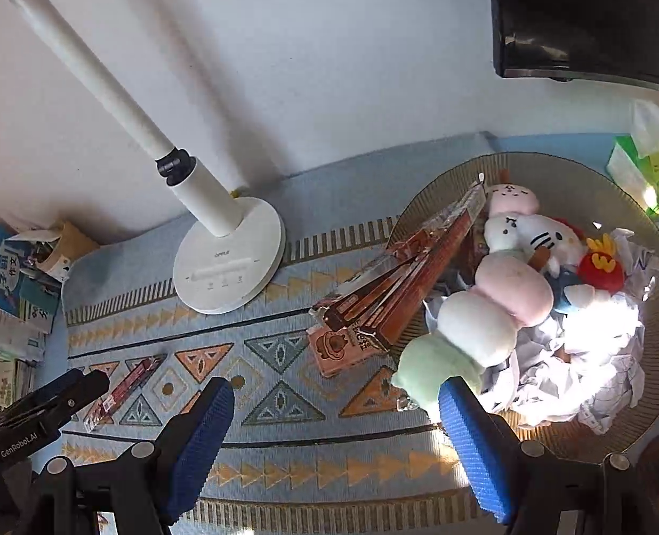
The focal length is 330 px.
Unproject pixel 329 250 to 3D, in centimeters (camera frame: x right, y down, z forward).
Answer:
(0.0, -1.8, 34.9)

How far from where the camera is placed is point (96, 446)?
32.3 centimetres

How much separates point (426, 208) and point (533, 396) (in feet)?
0.548

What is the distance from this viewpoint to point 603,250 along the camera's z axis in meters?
0.178

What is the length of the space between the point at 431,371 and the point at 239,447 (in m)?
0.211

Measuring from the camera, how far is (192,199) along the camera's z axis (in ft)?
1.078

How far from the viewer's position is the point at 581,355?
0.600 ft

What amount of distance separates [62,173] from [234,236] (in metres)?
0.289

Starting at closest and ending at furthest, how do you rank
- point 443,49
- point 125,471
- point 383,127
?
point 125,471 < point 443,49 < point 383,127

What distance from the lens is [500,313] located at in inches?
6.96

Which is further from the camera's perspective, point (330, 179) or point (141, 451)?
point (330, 179)

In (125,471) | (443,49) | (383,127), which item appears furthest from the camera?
(383,127)

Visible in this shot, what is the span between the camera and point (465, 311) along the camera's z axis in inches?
7.23

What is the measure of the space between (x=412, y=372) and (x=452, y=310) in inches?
1.75

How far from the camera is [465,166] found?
0.858 feet

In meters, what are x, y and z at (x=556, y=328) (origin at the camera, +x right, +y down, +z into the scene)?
(0.164, 0.041, 0.195)

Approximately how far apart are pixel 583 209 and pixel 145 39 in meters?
0.427

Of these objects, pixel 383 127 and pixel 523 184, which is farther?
pixel 383 127

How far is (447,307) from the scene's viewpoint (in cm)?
19.1

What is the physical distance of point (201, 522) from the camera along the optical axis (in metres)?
0.244

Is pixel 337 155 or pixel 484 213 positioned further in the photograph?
pixel 337 155

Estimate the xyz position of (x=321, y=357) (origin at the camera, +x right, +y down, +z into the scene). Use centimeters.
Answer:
(-0.7, 7.7, 27.6)

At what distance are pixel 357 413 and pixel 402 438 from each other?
0.045 m
